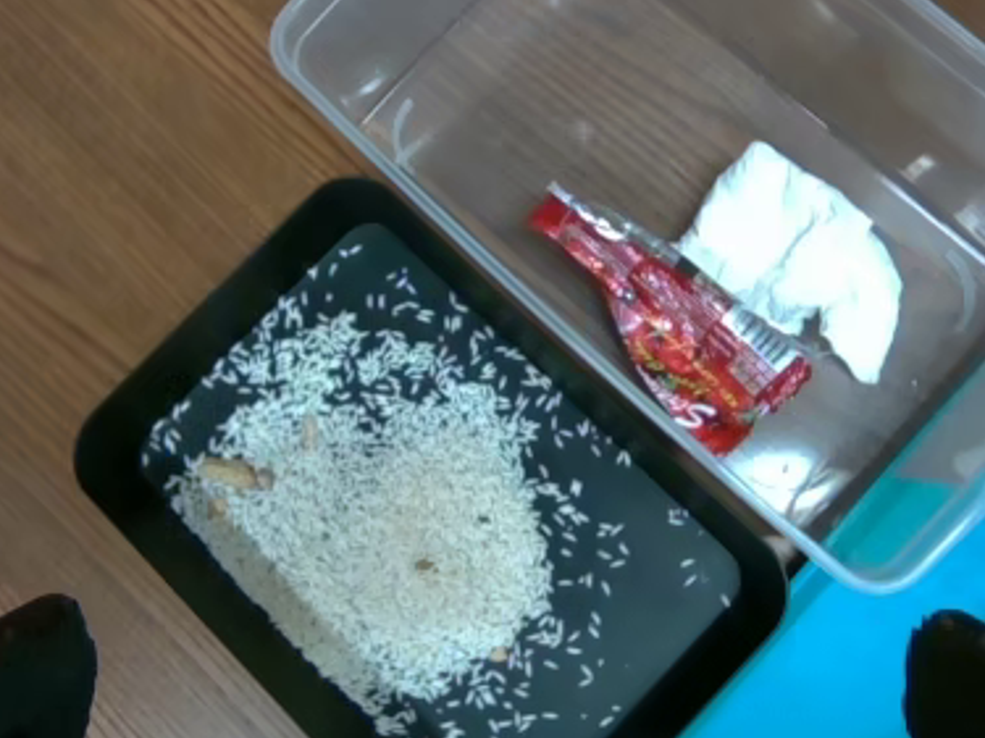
Can the hand, opened 40 mm, get around the napkin at x=797, y=263? Return a boolean. -> false
What's the depth of the napkin at x=797, y=263 in this frame in mm? -> 368 mm
How long is the napkin at x=797, y=263 in mm? -> 100 mm
Depth of the black tray at x=164, y=405 from the viewer in mm? -> 410 mm
Tell me the distance between the black tray at x=164, y=405 and the napkin at x=797, y=263. I need it in mm. -> 300 mm
